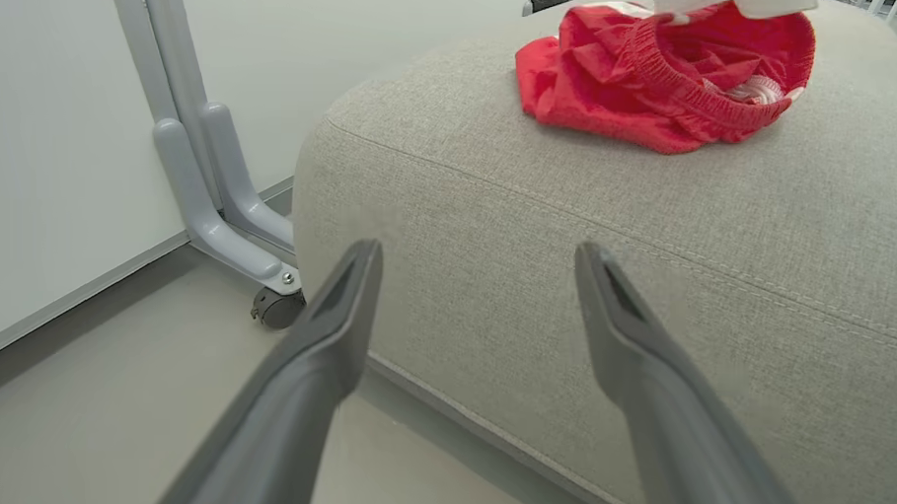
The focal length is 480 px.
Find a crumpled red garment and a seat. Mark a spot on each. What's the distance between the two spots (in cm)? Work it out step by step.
Crumpled red garment: pixel (652, 78), depth ≈ 30.5 cm
Seat: pixel (721, 265), depth ≈ 27.6 cm
Gap across the image ≈ 12.0 cm
Depth gap = 30.5 - 27.6 = 2.9 cm
Total distance = √(gap across the image² + depth gap²) = √(12.0² + 2.9²) = 12.3 cm
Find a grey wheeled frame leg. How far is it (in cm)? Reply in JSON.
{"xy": [185, 180], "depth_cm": 62.8}
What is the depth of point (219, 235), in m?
0.66
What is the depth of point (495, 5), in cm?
116.3
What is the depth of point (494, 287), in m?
0.33
